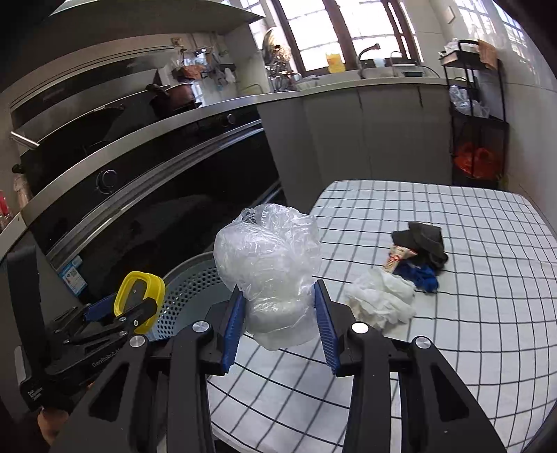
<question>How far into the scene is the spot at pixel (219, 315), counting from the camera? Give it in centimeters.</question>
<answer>8.8cm or so.</answer>
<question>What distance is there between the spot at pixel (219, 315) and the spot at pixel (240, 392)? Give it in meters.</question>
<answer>Around 0.217m, point to point.</answer>
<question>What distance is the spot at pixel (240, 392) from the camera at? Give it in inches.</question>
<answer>About 8.8in from the camera.</answer>
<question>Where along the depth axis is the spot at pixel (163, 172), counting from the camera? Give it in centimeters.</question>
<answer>Estimated at 49.7cm.</answer>
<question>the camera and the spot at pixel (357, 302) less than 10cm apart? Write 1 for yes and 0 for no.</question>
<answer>0</answer>
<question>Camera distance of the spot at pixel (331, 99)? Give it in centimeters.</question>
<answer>Looks like 104.3cm.</answer>
